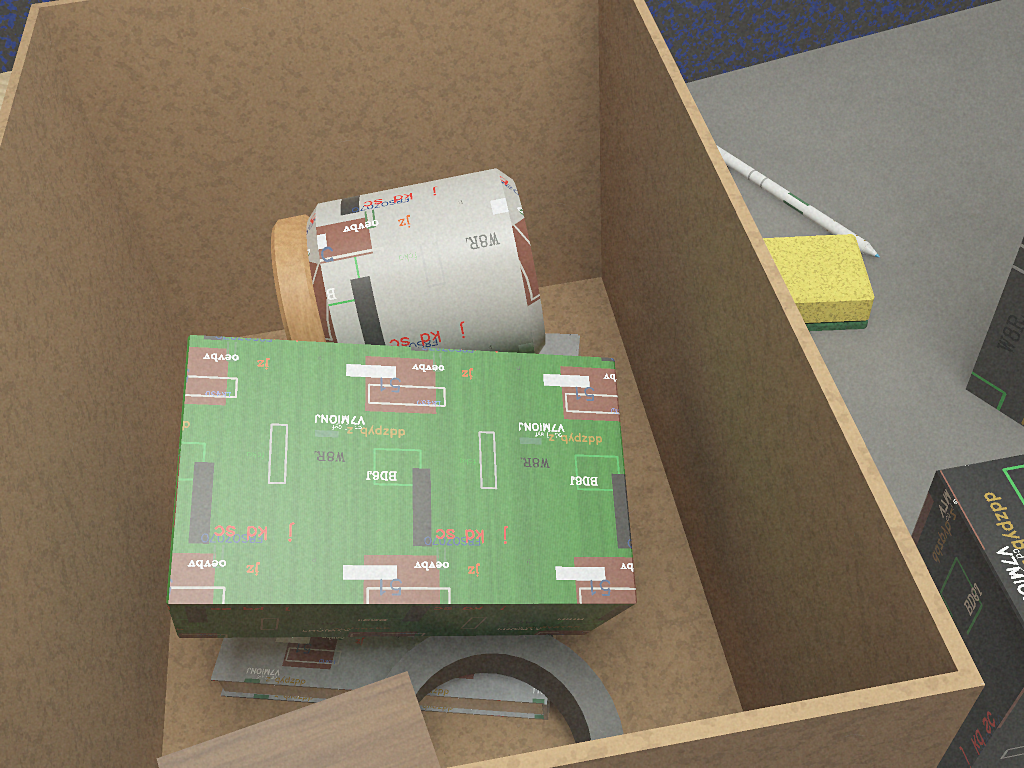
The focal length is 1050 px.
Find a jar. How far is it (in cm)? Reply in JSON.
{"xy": [413, 268], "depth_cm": 41.3}
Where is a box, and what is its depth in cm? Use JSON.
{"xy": [396, 492], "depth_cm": 37.9}
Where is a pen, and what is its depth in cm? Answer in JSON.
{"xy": [793, 201], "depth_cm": 66.7}
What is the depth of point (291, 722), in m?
0.343
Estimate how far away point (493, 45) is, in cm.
51.3
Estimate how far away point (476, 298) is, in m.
0.416
